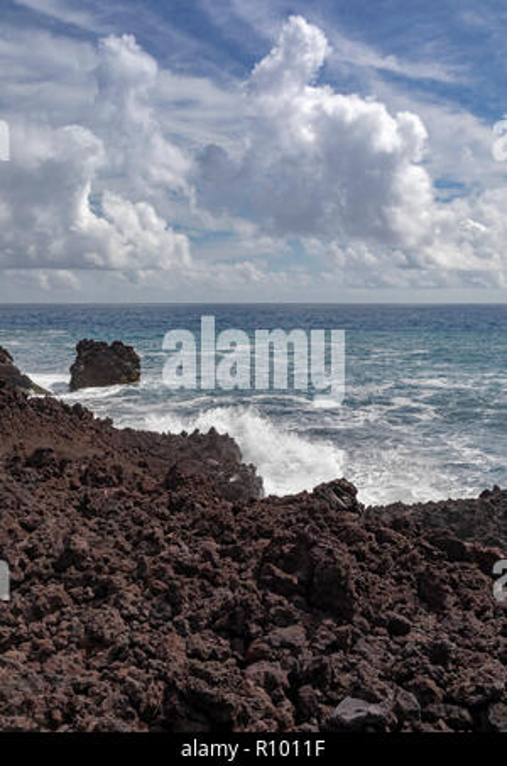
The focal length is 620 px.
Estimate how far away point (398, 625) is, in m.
5.328
